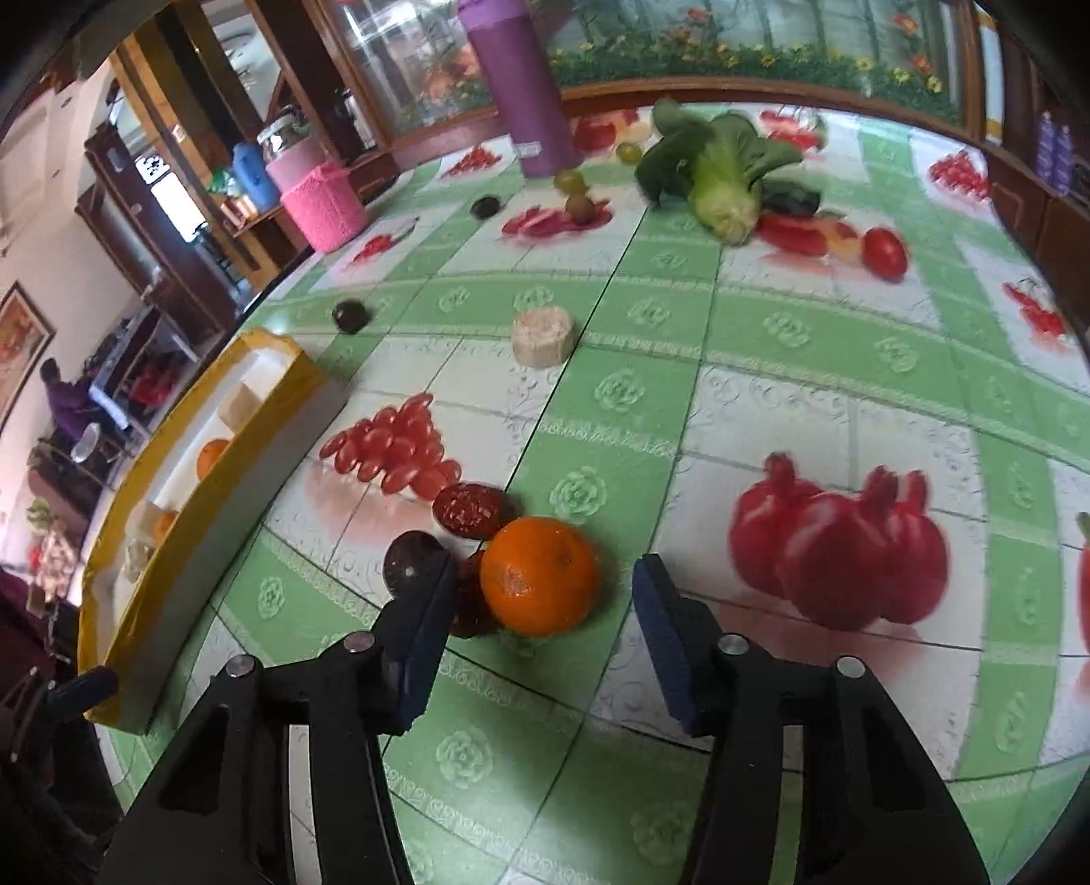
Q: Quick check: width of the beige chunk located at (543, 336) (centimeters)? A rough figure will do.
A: about 3 centimetres
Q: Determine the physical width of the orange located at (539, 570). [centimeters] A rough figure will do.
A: about 3 centimetres
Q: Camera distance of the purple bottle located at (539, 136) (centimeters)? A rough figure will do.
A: about 31 centimetres
